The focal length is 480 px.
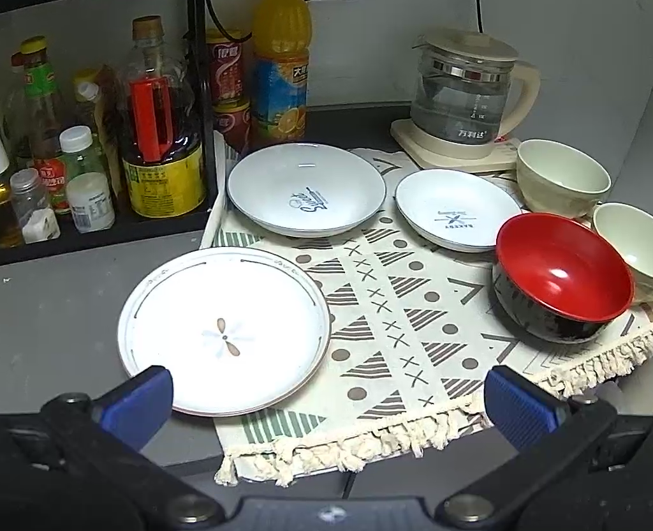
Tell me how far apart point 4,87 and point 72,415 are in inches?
23.80

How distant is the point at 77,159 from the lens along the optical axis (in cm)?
49.0

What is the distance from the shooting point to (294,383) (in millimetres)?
404

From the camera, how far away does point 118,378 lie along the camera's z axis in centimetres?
41.6

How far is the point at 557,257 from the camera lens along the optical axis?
527mm

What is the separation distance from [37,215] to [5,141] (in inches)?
4.29

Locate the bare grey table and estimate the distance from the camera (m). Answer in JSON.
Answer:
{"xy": [18, 322], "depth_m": 0.449}

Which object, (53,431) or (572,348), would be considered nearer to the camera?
(53,431)

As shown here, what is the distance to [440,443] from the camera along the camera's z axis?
1.307 ft

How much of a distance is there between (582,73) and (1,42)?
1088 millimetres

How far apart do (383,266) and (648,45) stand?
37.94 inches

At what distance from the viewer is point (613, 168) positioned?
1164mm

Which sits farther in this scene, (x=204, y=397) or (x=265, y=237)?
(x=265, y=237)

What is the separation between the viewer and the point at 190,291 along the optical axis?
1.576ft

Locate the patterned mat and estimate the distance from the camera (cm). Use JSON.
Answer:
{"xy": [401, 316], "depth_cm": 49.4}

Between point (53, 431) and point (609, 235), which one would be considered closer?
point (53, 431)

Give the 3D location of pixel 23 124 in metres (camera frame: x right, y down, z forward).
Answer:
(-0.382, -0.173, 0.495)

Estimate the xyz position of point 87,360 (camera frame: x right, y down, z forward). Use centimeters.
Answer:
(-23.6, 9.6, 42.7)

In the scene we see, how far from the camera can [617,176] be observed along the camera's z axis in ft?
3.91
